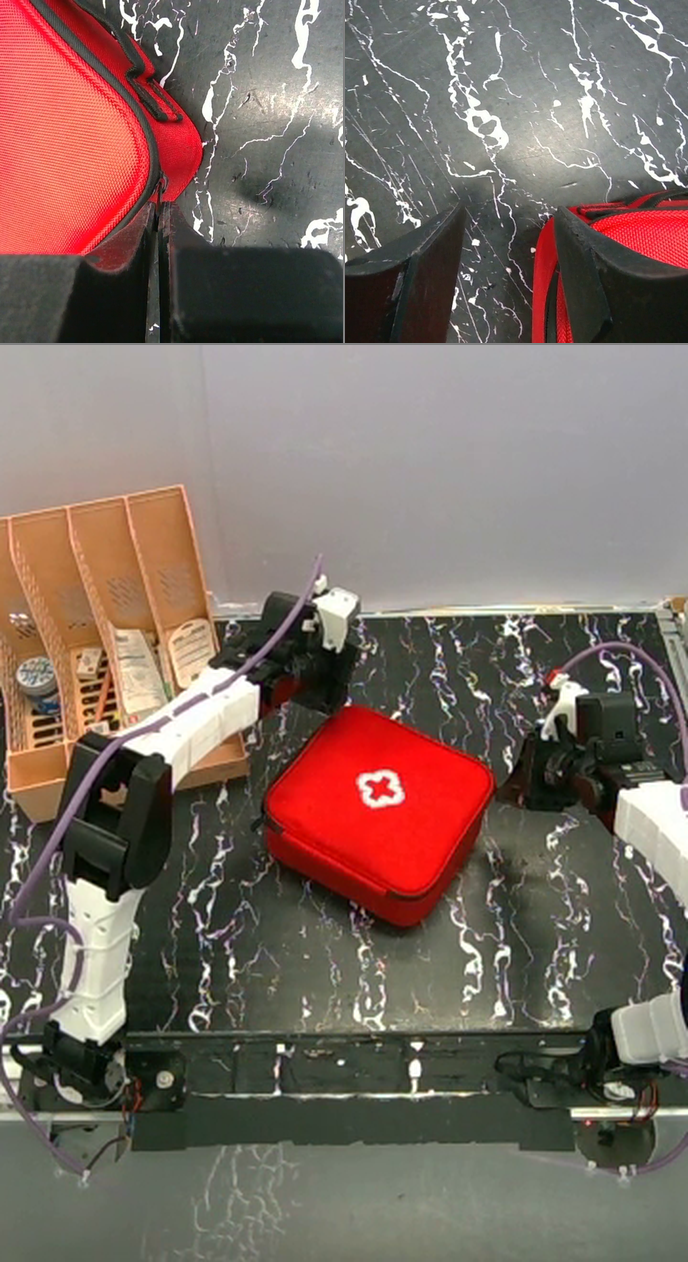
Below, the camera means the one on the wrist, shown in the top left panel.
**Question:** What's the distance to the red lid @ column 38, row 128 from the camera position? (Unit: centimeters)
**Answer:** Approximately 15.6 cm.

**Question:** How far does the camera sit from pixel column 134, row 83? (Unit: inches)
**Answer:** Approximately 6.7 in.

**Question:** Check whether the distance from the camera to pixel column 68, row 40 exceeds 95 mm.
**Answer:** Yes.

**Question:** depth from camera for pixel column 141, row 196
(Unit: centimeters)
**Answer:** Looks like 14.3 cm.

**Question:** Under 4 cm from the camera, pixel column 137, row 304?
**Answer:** No.

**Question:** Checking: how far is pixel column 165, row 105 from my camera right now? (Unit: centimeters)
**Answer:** I'd estimate 19.9 cm.

